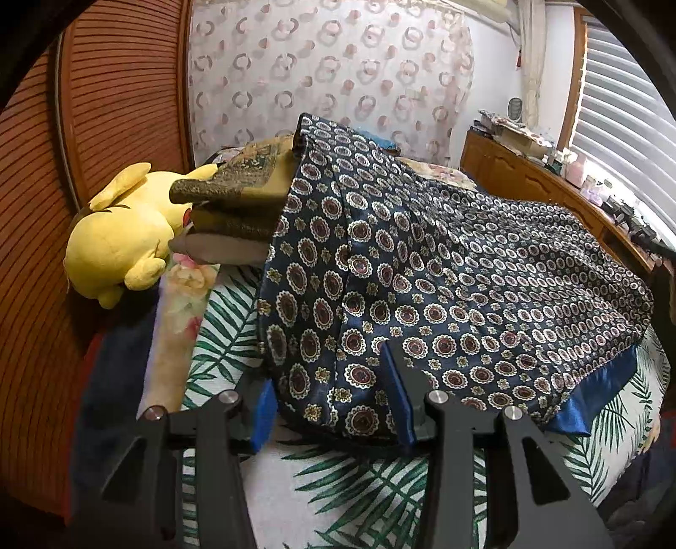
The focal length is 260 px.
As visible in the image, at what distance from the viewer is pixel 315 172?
0.531 ft

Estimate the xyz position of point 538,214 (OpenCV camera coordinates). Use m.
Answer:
(0.342, -0.112, 0.328)

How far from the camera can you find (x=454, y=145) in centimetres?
189.1

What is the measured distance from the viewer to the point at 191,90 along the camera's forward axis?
131.0cm

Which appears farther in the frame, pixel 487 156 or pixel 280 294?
pixel 487 156

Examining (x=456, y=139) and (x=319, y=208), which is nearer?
(x=319, y=208)

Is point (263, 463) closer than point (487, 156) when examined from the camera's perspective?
Yes

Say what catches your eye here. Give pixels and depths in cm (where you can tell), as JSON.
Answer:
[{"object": "wooden louvred doors", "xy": [110, 110]}, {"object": "blue satin hem", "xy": [590, 400]}, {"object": "palm-leaf sheet", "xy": [359, 498], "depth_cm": 9.3}, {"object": "yellow plush toy", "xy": [123, 237], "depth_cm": 33.8}]

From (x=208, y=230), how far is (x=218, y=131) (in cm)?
196.4

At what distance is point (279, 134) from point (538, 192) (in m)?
1.859

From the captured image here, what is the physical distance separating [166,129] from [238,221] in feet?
3.118

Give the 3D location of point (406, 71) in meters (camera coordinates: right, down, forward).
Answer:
(0.539, -1.586, 1.437)

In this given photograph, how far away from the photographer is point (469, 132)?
1.801m

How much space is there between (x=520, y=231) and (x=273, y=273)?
32.7 centimetres

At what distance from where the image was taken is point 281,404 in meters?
0.104

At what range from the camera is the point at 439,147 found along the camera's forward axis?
1871mm

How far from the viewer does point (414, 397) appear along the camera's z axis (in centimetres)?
7.6

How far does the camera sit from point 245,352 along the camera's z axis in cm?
15.0
